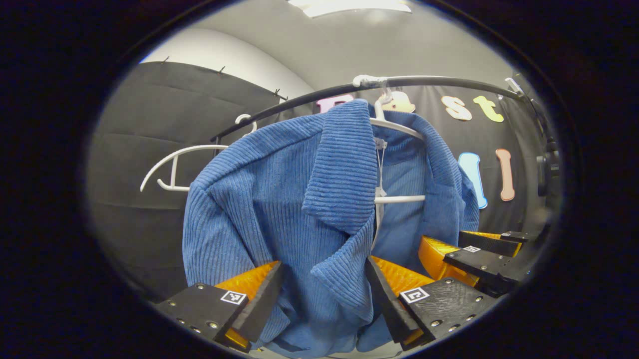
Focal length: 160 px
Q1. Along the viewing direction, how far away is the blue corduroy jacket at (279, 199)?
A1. The camera is separated from the blue corduroy jacket at (279, 199) by 13.2 centimetres.

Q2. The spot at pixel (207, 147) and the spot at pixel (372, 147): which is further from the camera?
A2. In this photo, of the spot at pixel (207, 147) and the spot at pixel (372, 147), the more distant one is the spot at pixel (207, 147).

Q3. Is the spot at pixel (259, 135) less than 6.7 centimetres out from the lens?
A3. no

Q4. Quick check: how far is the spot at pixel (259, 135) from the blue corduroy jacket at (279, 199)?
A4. Measured point to point, the spot at pixel (259, 135) and the blue corduroy jacket at (279, 199) are 7.1 centimetres apart.

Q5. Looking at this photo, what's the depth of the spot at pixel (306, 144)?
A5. The camera sees the spot at pixel (306, 144) at a depth of 14.2 centimetres.

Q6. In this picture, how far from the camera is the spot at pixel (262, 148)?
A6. The camera sees the spot at pixel (262, 148) at a depth of 13.7 centimetres.

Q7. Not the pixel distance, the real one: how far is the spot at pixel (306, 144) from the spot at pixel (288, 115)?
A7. As the crow flies, the spot at pixel (306, 144) to the spot at pixel (288, 115) is 118.5 centimetres.

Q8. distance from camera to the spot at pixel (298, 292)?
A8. In camera coordinates, the spot at pixel (298, 292) has a depth of 11.6 centimetres.

